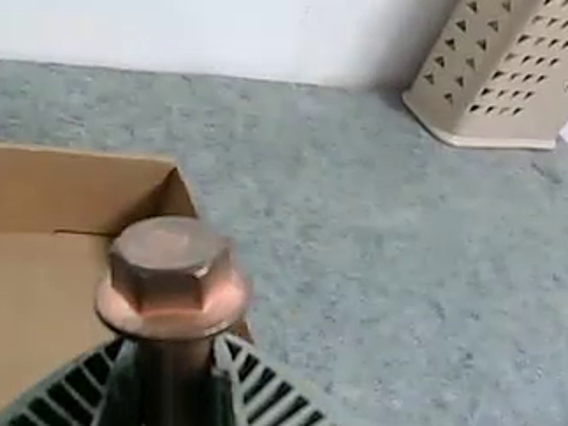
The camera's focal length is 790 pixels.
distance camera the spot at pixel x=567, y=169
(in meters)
0.753 meters

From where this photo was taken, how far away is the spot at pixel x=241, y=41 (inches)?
23.0 inches

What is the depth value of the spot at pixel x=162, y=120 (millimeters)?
525 millimeters

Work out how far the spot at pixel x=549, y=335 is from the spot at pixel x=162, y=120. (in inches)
11.0 inches

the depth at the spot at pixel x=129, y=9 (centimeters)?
51.6 centimeters

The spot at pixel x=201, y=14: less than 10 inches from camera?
No

